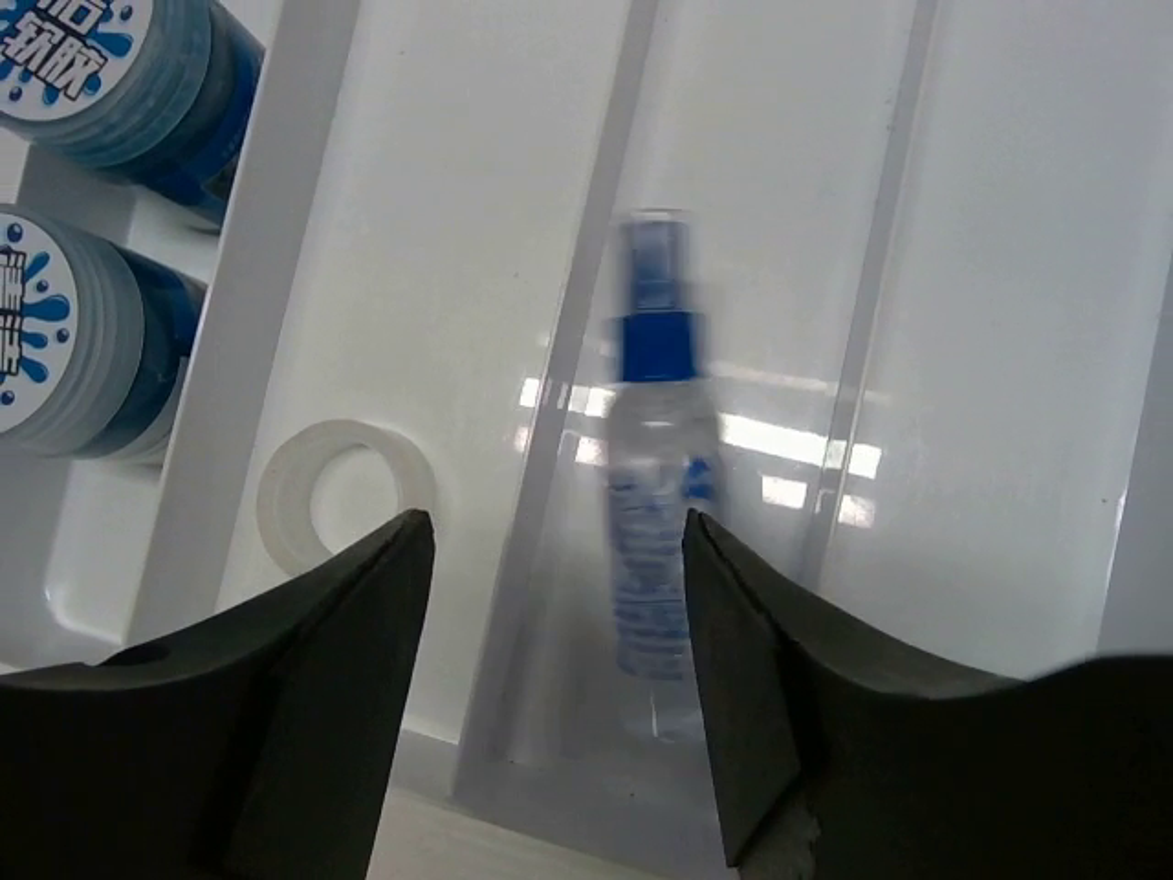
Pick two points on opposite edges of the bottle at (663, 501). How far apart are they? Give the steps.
Real span: about 15.7 cm
Endpoints: (663, 211), (663, 741)
Span in the image = 741 - 211 = 530 px
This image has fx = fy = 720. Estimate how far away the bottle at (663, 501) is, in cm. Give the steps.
Distance from the camera = focal length * real span / span in the image = 720 * 15.7 / 530 = 21.3 cm
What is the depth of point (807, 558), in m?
0.20
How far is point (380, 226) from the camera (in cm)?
23.5
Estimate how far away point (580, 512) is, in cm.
21.5
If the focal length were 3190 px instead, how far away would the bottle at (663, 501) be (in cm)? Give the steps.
Distance from the camera = focal length * real span / span in the image = 3190 * 15.7 / 530 = 94.5 cm
